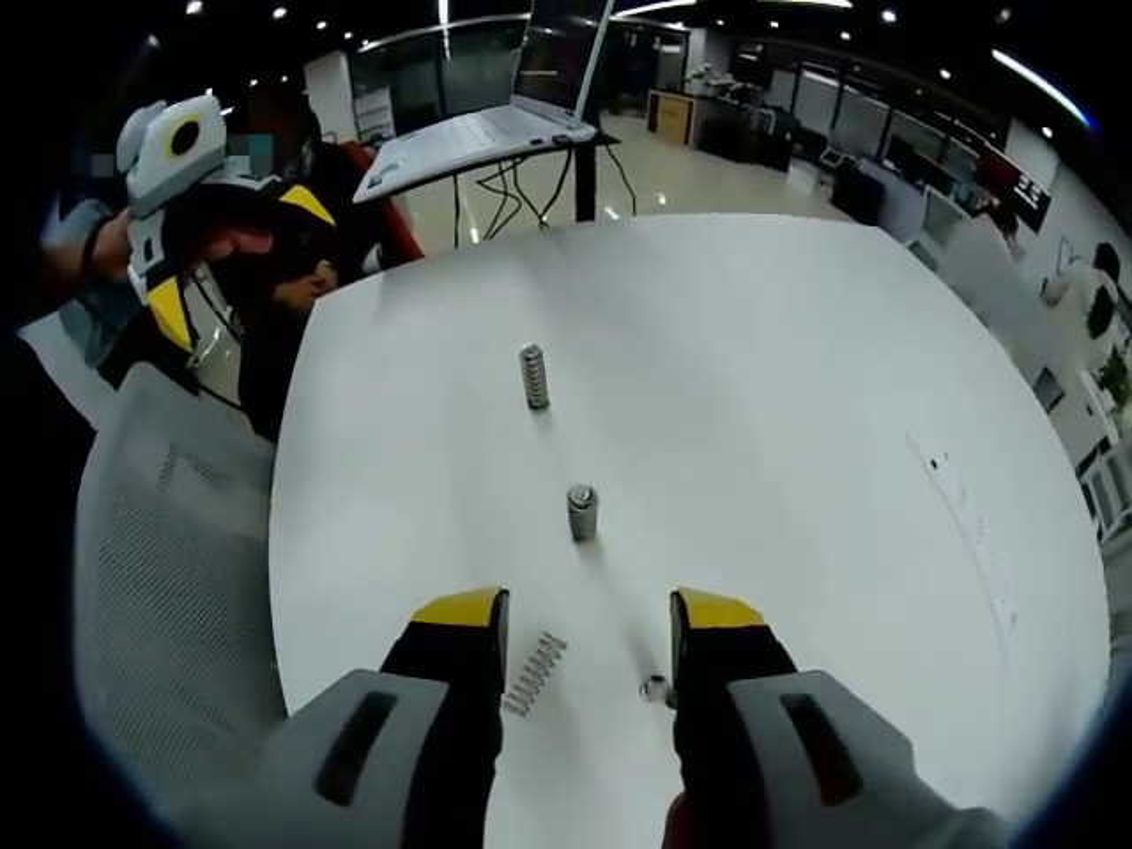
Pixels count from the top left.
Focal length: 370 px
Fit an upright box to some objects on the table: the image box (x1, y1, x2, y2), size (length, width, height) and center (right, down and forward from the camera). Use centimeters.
1. small metal cylinder: [568, 485, 598, 541], [1.4, 1.0, 5.8], [0.9, 5.2, 20.1] cm
2. small metal cylinder: [520, 343, 550, 412], [1.6, 1.1, 5.7], [-2.1, -2.9, 26.2] cm

